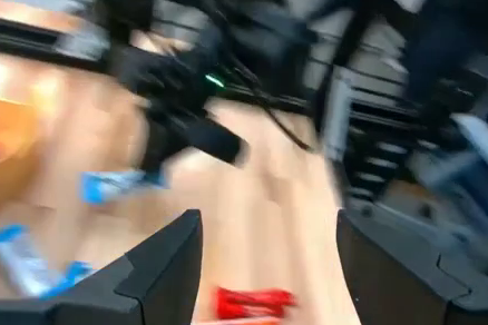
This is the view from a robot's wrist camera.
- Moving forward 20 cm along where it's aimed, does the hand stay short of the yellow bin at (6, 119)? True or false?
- True
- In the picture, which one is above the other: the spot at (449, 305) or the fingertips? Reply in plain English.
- In the picture, the fingertips are above the spot at (449, 305).
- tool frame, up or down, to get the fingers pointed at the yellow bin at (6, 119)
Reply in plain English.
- Go down.
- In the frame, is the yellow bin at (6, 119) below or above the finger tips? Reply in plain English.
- The yellow bin at (6, 119) appears above the finger tips in the frame.
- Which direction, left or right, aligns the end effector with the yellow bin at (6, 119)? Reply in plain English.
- Left.
